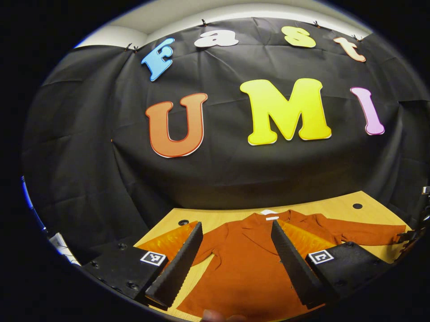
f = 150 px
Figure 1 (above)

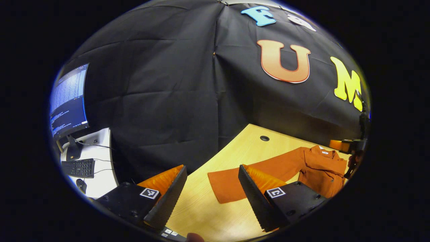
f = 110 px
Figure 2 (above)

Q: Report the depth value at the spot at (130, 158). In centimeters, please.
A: 51.0
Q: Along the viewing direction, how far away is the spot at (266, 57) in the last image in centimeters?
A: 40.6
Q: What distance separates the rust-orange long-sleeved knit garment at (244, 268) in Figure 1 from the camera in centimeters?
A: 26.6
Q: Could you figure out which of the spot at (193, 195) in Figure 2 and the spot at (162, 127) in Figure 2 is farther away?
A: spot at (162, 127) in Figure 2
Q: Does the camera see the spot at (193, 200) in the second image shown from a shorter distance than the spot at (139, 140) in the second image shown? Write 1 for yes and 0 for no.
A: 1
